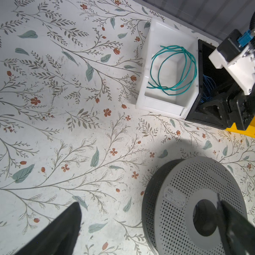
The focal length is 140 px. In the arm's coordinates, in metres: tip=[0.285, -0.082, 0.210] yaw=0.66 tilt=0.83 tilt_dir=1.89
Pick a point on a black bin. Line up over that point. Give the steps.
Black bin: pixel (200, 119)
Spot straight below the gripper: (111, 188)
Gap right in the image ≈ 0.200 m
Gap up in the image ≈ 0.144 m
Image right, in the arm's axes = (cos(yaw), sin(yaw)) = (cos(0.66), sin(0.66)) = (0.790, 0.613)
Image up, in the arm's axes = (-sin(yaw), cos(yaw)) = (-0.613, 0.790)
Move = gap right × image right + gap up × image up = 0.200 × (0.790, 0.613) + 0.144 × (-0.613, 0.790) = (0.070, 0.236) m
New position = tip + move = (0.285, -0.082) + (0.070, 0.236) = (0.355, 0.154) m
Length of the move = √(0.070² + 0.236²) = 0.246 m
Lined up before moving (within 0.02 m)? 0.246 ≥ 0.02, so no
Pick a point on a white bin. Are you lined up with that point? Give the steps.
White bin: pixel (156, 103)
Spot straight below the gripper: (111, 188)
Gap right in the image ≈ 0.078 m
Gap up in the image ≈ 0.158 m
Image right, in the arm's axes = (cos(yaw), sin(yaw)) = (cos(0.66), sin(0.66)) = (0.790, 0.613)
Image up, in the arm's axes = (-sin(yaw), cos(yaw)) = (-0.613, 0.790)
Move = gap right × image right + gap up × image up = 0.078 × (0.790, 0.613) + 0.158 × (-0.613, 0.790) = (-0.035, 0.173) m
New position = tip + move = (0.285, -0.082) + (-0.035, 0.173) = (0.250, 0.091) m
Length of the move = √((-0.035)² + 0.173²) = 0.177 m
Lined up (within 0.02 m)? 0.177 ≥ 0.02, so no
